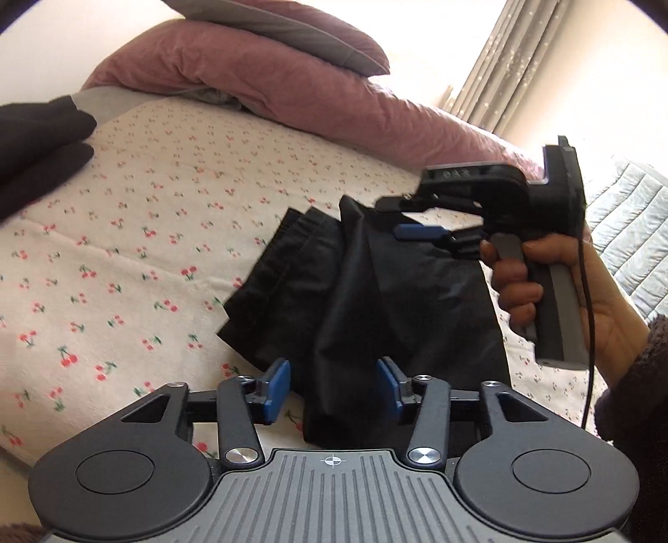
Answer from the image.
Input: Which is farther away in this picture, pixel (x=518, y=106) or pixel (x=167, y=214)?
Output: pixel (x=518, y=106)
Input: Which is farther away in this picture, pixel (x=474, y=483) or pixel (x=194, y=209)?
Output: pixel (x=194, y=209)
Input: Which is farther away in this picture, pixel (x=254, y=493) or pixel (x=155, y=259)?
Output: pixel (x=155, y=259)
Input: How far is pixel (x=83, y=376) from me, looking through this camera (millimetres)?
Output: approx. 125 mm
